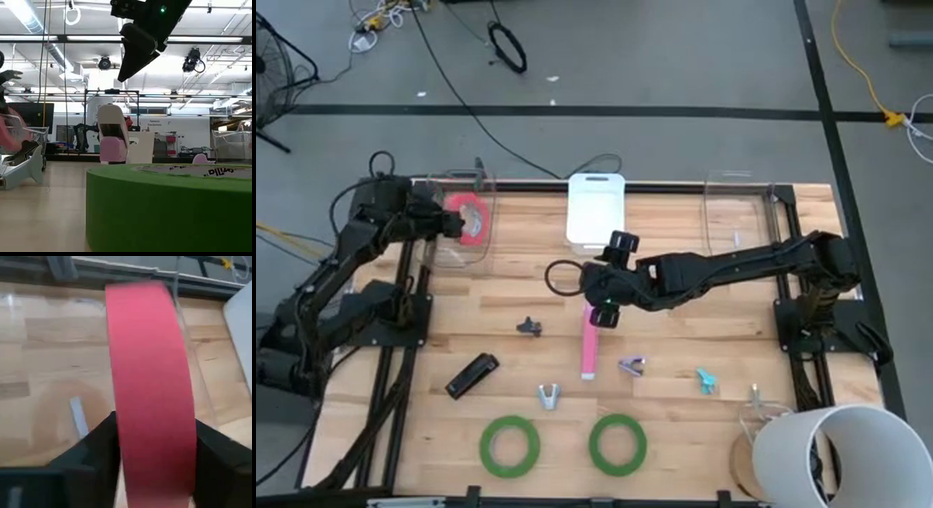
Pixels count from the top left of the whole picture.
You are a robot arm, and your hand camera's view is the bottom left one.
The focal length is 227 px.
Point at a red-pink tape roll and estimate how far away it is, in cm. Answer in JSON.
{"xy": [148, 376], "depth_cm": 7.3}
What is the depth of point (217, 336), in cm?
32.8
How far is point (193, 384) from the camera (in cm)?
28.0
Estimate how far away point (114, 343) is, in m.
0.08
